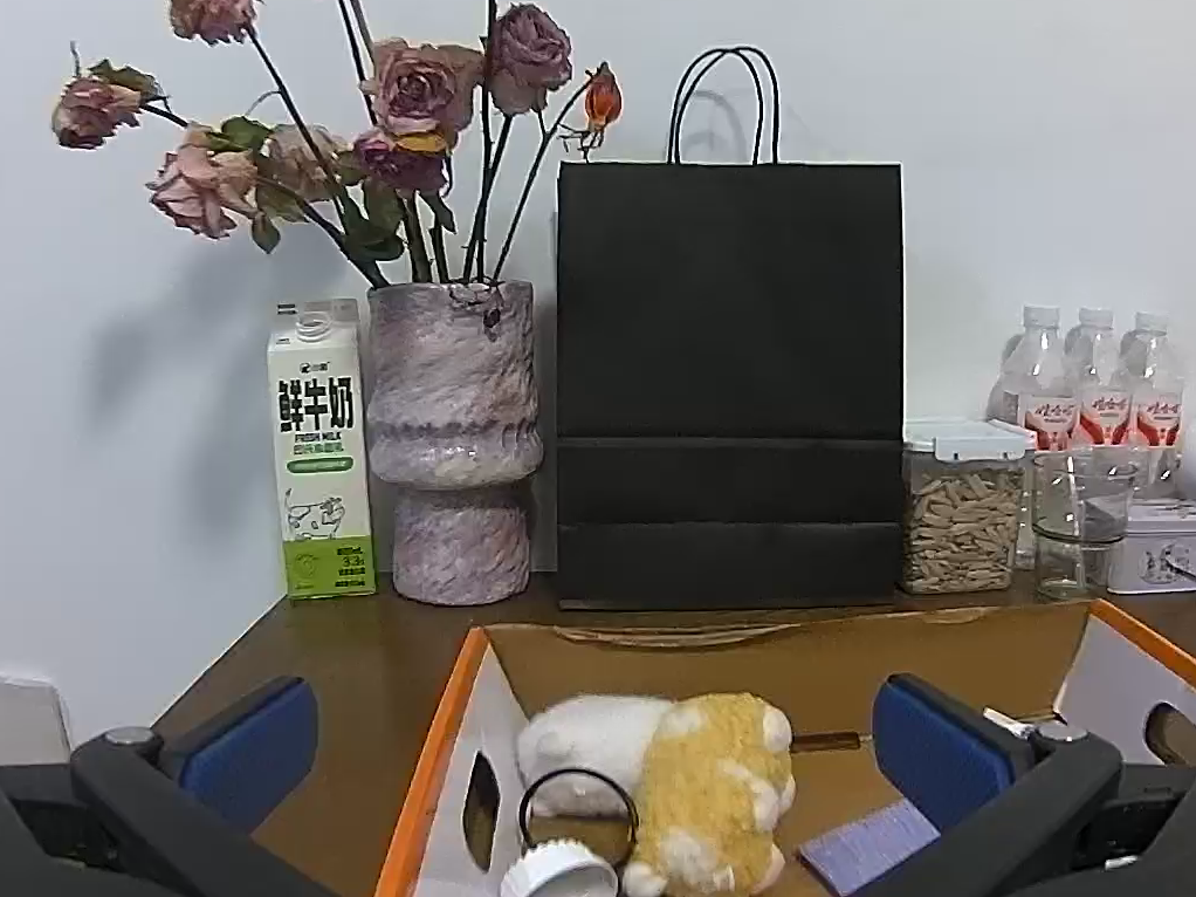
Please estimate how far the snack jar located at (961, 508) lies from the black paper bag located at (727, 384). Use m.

0.208

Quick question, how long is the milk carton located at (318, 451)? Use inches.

9.2

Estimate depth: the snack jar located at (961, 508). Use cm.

63.3

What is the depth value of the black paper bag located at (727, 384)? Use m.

0.623

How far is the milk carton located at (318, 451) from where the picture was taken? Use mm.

653

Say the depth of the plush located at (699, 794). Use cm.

30.3

